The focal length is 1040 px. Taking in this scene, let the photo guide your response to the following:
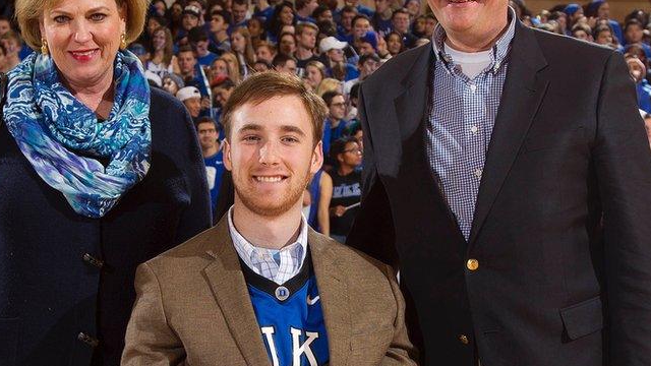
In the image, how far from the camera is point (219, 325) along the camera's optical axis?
2.07m

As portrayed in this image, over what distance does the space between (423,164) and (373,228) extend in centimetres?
25

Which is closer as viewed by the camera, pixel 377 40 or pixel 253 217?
pixel 253 217

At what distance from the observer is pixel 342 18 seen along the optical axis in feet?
33.0

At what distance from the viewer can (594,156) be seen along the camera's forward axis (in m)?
2.16

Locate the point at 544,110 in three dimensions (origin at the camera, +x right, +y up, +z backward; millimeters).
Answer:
(456, 152, -2186)

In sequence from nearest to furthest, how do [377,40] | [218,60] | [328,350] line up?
[328,350] → [218,60] → [377,40]

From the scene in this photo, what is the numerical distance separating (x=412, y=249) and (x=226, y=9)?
7.54 meters

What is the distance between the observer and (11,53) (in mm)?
7944

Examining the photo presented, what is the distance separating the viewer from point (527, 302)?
2176 millimetres

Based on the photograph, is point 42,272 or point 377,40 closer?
point 42,272

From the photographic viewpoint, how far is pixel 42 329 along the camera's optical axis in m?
2.18

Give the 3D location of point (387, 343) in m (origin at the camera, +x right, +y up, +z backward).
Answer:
(0.12, -0.33, -2.14)

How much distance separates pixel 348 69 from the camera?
352 inches

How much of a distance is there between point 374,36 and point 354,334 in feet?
25.8

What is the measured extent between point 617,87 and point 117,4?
1.07m

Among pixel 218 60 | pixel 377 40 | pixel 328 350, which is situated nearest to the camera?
pixel 328 350

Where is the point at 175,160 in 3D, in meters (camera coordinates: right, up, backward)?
(-0.34, 0.05, -2.32)

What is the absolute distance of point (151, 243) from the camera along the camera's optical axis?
2272 mm

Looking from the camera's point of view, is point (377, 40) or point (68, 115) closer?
point (68, 115)

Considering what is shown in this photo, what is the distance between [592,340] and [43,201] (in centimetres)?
118

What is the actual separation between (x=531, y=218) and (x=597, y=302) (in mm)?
238

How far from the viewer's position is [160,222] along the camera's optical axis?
2.29 metres
